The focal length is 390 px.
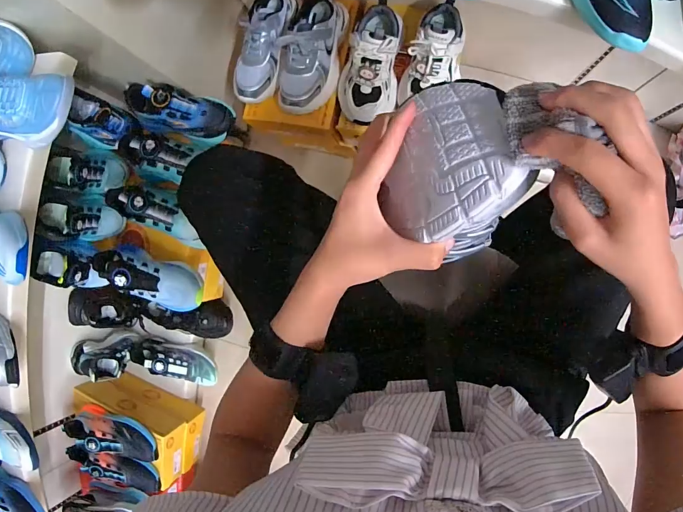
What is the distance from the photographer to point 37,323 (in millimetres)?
673

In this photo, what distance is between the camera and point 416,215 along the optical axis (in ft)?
0.848

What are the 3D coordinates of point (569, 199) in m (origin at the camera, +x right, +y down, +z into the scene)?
(0.122, -0.027, 0.178)

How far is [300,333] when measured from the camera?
11.81 inches

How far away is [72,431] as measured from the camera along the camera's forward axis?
27.10 inches

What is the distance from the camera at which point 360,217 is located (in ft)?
0.879

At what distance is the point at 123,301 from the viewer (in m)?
0.855

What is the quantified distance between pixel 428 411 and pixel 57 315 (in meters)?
0.860

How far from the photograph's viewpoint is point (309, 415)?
0.306m

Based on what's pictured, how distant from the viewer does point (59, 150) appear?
0.610 m

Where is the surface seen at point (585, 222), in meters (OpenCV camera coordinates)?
(0.130, -0.015, 0.176)

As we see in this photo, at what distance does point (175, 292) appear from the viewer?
0.690 meters

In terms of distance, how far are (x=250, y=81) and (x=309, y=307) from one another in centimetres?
55.6

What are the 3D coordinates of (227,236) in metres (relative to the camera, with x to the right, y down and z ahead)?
(-0.146, -0.023, 0.483)

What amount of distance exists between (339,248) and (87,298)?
798 mm
